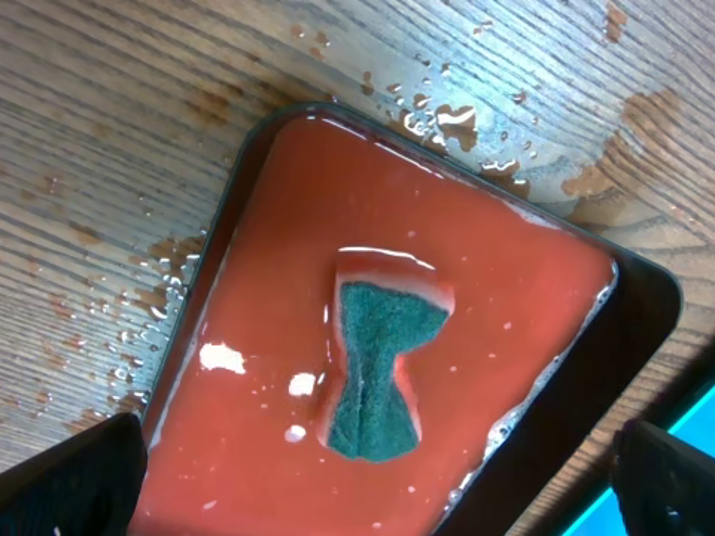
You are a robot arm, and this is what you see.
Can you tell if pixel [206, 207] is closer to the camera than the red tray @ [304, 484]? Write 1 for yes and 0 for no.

1

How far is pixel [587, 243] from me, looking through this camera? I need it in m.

0.217 m

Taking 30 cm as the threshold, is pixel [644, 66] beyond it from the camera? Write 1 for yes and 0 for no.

0

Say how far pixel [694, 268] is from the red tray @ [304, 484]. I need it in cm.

23.3 cm

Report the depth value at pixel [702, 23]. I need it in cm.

18.6 cm

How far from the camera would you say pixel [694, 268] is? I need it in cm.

23.3 cm

